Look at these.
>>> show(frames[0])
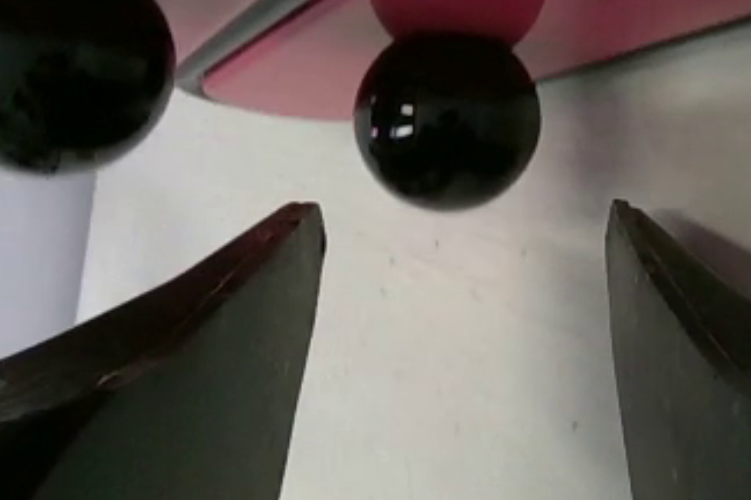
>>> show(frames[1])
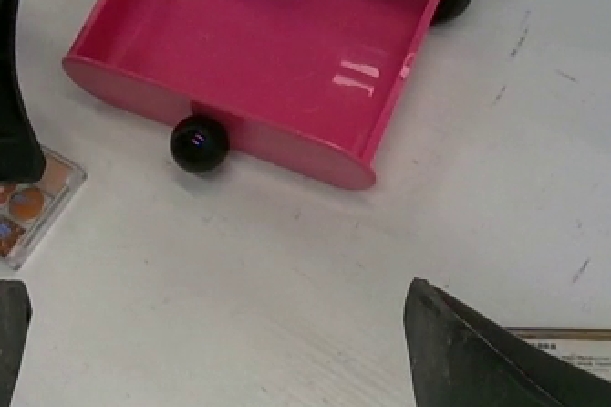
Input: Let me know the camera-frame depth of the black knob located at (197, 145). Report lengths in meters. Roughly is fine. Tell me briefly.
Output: 0.36 meters.
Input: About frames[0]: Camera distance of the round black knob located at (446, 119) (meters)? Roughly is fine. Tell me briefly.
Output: Close to 0.14 meters.
